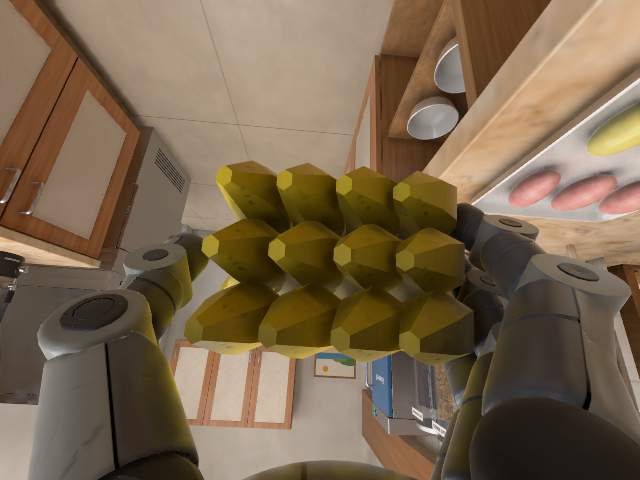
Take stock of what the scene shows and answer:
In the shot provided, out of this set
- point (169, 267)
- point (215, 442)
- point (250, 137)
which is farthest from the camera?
point (215, 442)

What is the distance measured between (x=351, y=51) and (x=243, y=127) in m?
0.77

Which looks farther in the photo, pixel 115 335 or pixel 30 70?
pixel 30 70

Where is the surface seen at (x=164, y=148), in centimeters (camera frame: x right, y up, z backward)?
(-103.1, 60.6, -178.6)

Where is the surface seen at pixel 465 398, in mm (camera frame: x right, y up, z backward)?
(45, -49, -84)

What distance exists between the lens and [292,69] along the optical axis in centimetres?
123.8

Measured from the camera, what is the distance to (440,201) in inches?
4.38

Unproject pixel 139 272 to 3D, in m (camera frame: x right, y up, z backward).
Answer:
(-0.077, -0.014, -0.116)

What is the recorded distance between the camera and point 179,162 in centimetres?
199.9

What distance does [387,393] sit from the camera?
117.7cm

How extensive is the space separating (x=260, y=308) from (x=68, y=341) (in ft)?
0.18

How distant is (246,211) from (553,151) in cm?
40.3

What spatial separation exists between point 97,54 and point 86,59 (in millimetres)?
75

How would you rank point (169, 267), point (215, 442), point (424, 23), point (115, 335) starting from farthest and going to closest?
point (215, 442) > point (424, 23) > point (169, 267) > point (115, 335)

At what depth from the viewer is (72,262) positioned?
1213 millimetres

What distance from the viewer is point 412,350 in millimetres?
87

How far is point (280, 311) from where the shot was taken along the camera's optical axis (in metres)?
0.09

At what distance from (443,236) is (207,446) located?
3.47 m

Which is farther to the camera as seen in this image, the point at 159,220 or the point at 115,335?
the point at 159,220

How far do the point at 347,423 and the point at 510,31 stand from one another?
10.710 feet

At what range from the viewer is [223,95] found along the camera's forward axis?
140.0 centimetres

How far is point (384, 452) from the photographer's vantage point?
6.700ft

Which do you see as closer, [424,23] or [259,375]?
[424,23]
